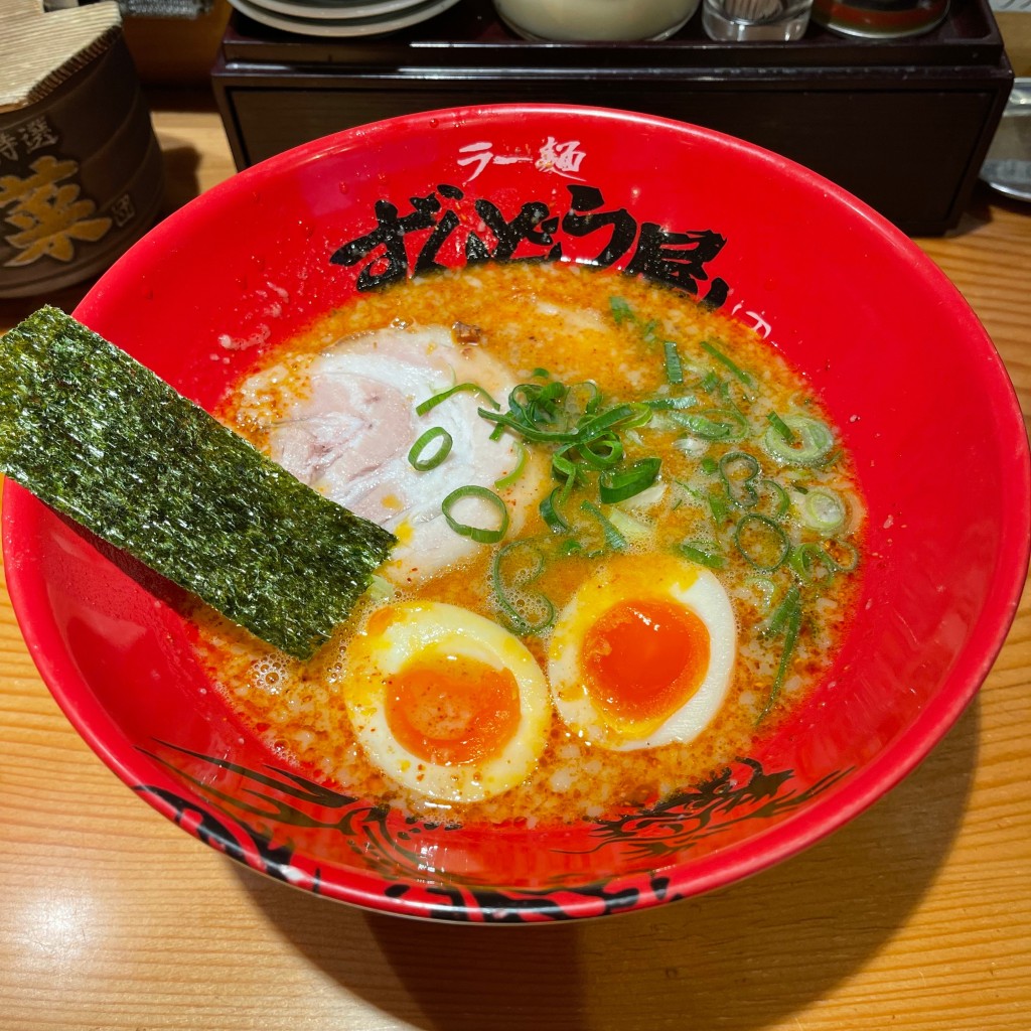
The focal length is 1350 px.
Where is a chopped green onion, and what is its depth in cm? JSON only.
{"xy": [790, 635], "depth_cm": 29.9}
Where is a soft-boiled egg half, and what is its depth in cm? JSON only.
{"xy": [446, 700], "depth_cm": 28.9}
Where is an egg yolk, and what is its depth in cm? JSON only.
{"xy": [453, 709], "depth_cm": 28.9}
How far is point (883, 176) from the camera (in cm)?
37.1
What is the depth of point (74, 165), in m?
0.347
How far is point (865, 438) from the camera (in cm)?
32.1
